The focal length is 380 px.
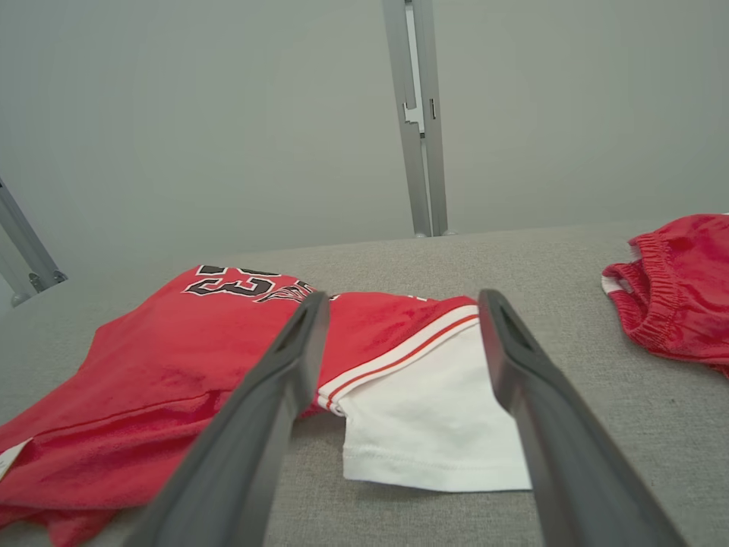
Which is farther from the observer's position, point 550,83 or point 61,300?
point 550,83

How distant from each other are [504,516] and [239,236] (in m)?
0.821

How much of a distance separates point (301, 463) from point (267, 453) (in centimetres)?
19.1

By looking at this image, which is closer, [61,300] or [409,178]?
[61,300]

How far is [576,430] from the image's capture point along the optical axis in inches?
2.50

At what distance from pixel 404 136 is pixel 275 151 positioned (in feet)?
0.870

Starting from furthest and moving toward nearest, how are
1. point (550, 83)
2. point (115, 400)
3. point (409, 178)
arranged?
1. point (409, 178)
2. point (550, 83)
3. point (115, 400)

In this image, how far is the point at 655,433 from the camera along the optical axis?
0.207 metres

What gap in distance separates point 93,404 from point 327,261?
0.927ft

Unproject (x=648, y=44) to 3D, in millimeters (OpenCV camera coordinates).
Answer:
(468, -380, 573)

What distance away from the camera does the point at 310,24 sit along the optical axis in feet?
2.147

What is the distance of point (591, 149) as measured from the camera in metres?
0.668

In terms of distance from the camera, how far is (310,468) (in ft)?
0.775

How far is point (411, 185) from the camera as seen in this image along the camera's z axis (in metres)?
0.766

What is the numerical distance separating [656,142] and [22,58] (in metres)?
1.254

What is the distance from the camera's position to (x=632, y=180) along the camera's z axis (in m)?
0.681

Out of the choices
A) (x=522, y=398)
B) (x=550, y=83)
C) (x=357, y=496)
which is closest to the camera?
(x=522, y=398)

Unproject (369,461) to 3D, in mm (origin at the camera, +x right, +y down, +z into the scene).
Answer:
(3, 101, 201)

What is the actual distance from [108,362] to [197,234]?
0.696 m

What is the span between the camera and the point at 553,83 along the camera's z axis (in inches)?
24.70

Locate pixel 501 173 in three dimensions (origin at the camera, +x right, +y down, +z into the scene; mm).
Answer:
(270, -196, 721)

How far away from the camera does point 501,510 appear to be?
0.194 metres
